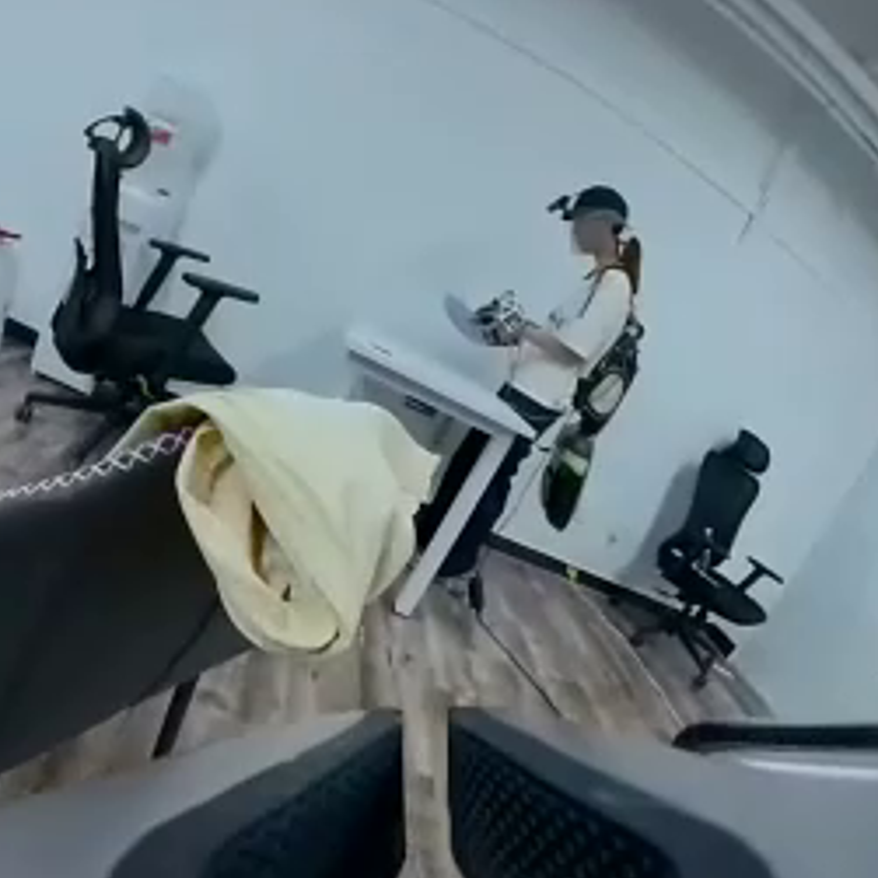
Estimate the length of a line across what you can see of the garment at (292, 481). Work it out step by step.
Actual size ≈ 13.6 cm
Opposite edges: (233, 389), (370, 601)
Size in the image = √((370 - 233)² + (601 - 389)²) = 252 px
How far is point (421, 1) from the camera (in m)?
1.800
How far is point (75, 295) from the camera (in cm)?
138.1
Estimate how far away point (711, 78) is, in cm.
199.7
